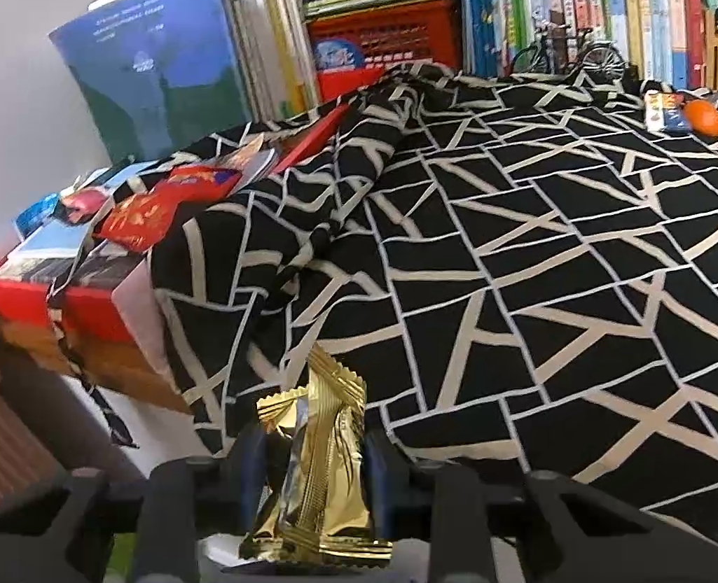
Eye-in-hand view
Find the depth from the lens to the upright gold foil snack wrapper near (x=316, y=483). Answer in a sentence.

The estimated depth of the upright gold foil snack wrapper near (x=316, y=483) from the camera is 11.9 cm.

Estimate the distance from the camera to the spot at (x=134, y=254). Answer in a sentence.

The camera sees the spot at (x=134, y=254) at a depth of 39.6 cm.

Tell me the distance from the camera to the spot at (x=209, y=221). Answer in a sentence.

Measured from the camera, the spot at (x=209, y=221) is 35.4 cm away.

